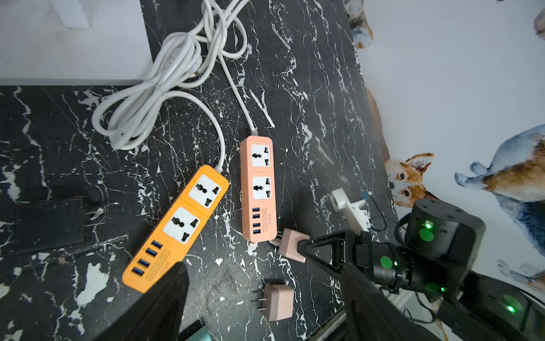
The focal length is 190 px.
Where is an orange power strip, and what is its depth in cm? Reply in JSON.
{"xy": [177, 227], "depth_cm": 24.0}
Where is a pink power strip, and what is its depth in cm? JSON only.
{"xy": [257, 189], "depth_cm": 30.3}
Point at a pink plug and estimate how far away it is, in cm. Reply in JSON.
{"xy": [292, 245], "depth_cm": 31.3}
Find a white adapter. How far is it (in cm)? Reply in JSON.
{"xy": [279, 302], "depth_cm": 29.8}
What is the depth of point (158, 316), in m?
0.07
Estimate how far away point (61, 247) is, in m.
0.19
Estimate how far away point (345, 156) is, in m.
0.46
